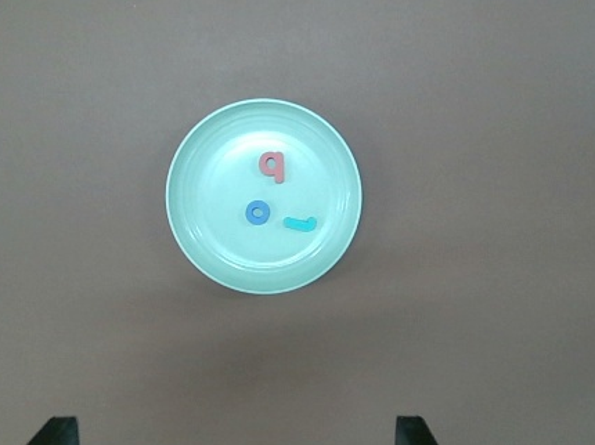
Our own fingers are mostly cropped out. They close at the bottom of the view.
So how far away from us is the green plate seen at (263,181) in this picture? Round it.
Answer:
0.56 metres
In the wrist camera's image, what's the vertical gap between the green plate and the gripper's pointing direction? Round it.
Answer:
0.07 metres up
